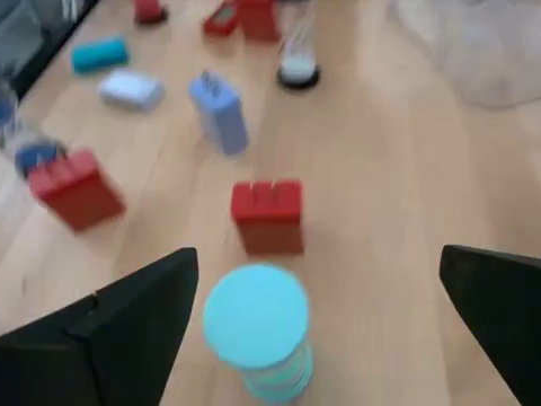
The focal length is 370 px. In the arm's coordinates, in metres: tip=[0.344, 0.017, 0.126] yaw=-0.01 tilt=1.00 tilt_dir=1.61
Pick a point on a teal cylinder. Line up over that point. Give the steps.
Teal cylinder: at (257, 303)
Spot straight below the gripper: (326, 371)
Error right in the image ≈ -0.028 m
Error up in the image ≈ 0.006 m
Image right, in the arm's axes = (cos(yaw), sin(yaw)) = (cos(-0.01), sin(-0.01)) = (1.000, -0.010)
Image up, in the arm's axes = (-sin(yaw), cos(yaw)) = (0.010, 1.000)
Move = error right × image right + error up × image up = -0.028 × (1.000, -0.010) + 0.006 × (0.010, 1.000) = (-0.028, 0.006) m
New position = tip + move = (0.344, 0.017) + (-0.028, 0.006) = (0.316, 0.023) m
Distance to move = √((-0.028)² + 0.006²) = 0.029 m
Lined up already (within 0.02 m)? 0.029 ≥ 0.02, so no
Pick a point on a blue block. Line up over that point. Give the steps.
Blue block: at (96, 55)
Spot straight below the gripper: (326, 371)
Error right in the image ≈ -0.246 m
Error up in the image ≈ 0.338 m
Image right, in the arm's axes = (cos(yaw), sin(yaw)) = (cos(-0.01), sin(-0.01)) = (1.000, -0.010)
Image up, in the arm's axes = (-sin(yaw), cos(yaw)) = (0.010, 1.000)
Move = error right × image right + error up × image up = -0.246 × (1.000, -0.010) + 0.338 × (0.010, 1.000) = (-0.243, 0.340) m
New position = tip + move = (0.344, 0.017) + (-0.243, 0.340) = (0.101, 0.357) m
Distance to move = √((-0.243)² + 0.340²) = 0.418 m
Lined up already (within 0.02 m)? 0.418 ≥ 0.02, so no
